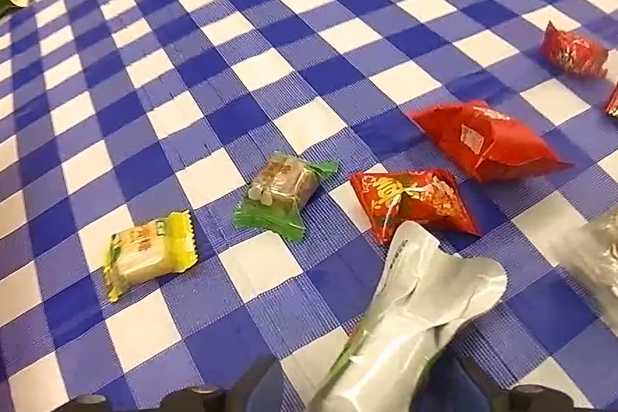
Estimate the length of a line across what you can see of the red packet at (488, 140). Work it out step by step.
True size: about 3.0 cm
Opposite edges: (463, 171), (509, 116)
Apparent size = sqrt((509 - 463)^2 + (171 - 116)^2) = 72 px
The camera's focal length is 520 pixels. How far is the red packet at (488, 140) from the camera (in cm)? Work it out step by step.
Depth = focal length * true size / apparent size = 520 * 3.0 / 72 = 21.7 cm
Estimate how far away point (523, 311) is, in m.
0.187
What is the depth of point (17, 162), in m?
0.254
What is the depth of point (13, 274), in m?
0.212
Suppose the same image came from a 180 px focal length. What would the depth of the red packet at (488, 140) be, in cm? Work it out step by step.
Depth = focal length * true size / apparent size = 180 * 3.0 / 72 = 7.5 cm
